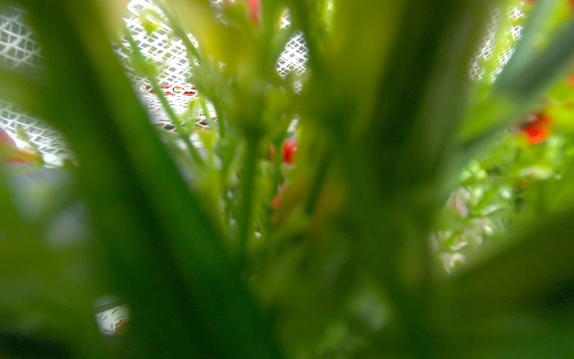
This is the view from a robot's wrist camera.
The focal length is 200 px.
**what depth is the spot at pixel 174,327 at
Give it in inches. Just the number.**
2.9

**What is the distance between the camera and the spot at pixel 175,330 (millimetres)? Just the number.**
74

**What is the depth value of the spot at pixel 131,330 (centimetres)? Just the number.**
7.4

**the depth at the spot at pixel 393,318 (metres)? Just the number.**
0.101

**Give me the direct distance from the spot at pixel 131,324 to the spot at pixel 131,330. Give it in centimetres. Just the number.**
0.2

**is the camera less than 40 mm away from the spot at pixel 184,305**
No.

